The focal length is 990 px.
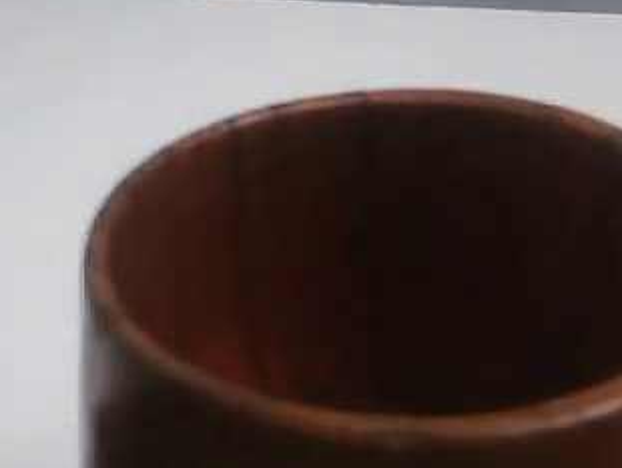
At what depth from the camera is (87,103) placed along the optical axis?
1.063ft

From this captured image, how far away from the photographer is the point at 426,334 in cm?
14.2

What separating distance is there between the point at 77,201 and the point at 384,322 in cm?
14.9

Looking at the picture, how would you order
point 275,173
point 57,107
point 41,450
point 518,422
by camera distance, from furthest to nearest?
point 57,107 > point 41,450 > point 275,173 > point 518,422

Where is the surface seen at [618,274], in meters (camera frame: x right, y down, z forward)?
(0.036, 0.005, 0.117)

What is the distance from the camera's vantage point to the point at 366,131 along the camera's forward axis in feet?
0.416

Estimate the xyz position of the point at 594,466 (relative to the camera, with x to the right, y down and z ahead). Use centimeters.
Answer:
(2.2, 1.8, 7.7)

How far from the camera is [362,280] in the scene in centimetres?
13.8

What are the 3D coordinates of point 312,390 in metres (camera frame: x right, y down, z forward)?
(0.000, 0.023, 0.144)

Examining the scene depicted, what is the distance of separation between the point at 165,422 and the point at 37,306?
0.156 m

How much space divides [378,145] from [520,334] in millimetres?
33

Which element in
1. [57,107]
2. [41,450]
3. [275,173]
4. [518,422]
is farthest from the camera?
[57,107]

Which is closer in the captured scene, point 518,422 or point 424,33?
point 518,422

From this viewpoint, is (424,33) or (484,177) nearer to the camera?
(484,177)

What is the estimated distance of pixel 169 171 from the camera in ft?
0.368

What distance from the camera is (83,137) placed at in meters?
0.303

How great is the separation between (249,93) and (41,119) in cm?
6.7

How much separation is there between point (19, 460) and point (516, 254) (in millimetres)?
108

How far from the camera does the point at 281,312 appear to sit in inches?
5.35

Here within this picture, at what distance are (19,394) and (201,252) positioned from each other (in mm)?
100

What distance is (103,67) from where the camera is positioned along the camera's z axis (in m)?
0.349

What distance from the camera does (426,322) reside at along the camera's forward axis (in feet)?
0.464
